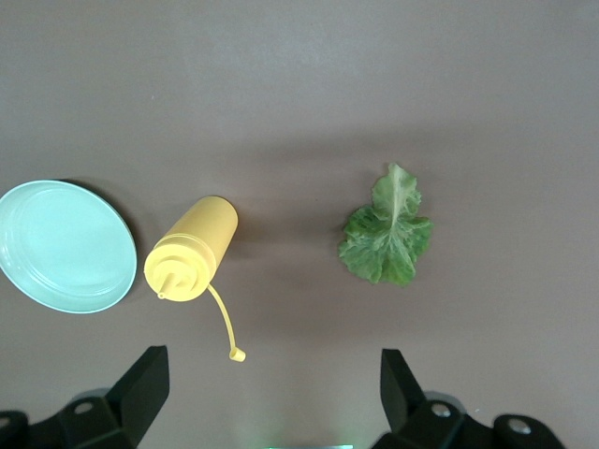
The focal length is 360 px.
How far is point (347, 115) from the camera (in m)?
0.44
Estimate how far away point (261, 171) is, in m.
0.47
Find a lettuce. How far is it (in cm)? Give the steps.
Pixel: (384, 243)
Opposite edges: (367, 278), (413, 176)
Size in the image = sqrt((413 - 367)^2 + (278 - 176)^2) = 112 px
Real size ≈ 15.5 cm
Depth = focal length * real size / size in the image = 360 * 15.5 / 112 = 49.8 cm
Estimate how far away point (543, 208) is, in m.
0.48
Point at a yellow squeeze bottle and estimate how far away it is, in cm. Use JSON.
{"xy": [183, 261], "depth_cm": 33.2}
